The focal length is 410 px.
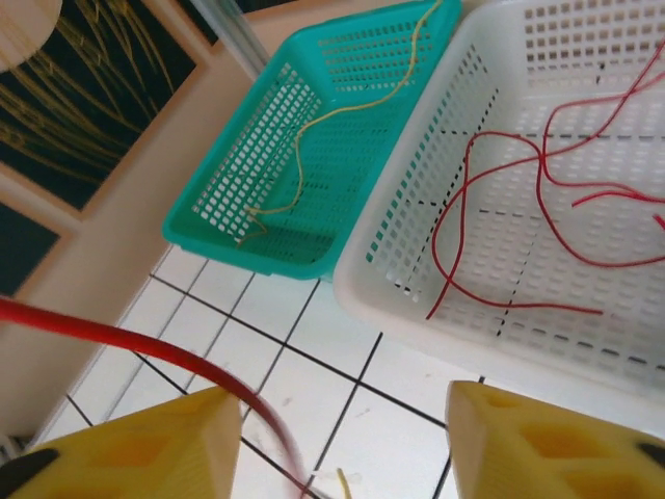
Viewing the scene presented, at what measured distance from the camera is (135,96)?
2.060ft

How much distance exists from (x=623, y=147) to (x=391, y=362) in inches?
11.14

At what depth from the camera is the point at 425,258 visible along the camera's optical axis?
1.236ft

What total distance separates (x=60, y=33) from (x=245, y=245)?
1.240 feet

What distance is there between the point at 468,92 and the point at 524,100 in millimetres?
83

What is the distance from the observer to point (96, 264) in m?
0.633

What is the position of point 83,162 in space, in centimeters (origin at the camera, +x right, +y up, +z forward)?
(-36.3, 13.3, 59.4)

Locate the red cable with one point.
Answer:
[125, 338]

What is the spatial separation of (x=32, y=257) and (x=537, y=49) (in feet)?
2.227

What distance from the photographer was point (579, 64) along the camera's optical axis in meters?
0.396

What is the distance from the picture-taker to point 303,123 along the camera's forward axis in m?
0.598

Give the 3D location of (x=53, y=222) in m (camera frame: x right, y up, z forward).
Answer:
(-0.399, 0.044, 0.582)

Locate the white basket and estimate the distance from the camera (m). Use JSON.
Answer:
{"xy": [416, 269], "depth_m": 0.372}

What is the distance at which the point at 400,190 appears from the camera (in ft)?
1.142

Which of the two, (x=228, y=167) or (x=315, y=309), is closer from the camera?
(x=315, y=309)

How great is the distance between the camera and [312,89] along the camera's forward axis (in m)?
0.602

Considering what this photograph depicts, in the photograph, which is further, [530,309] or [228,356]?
[228,356]

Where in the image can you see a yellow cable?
[300, 172]

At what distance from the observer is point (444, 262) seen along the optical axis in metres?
0.384

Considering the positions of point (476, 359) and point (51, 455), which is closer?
point (51, 455)
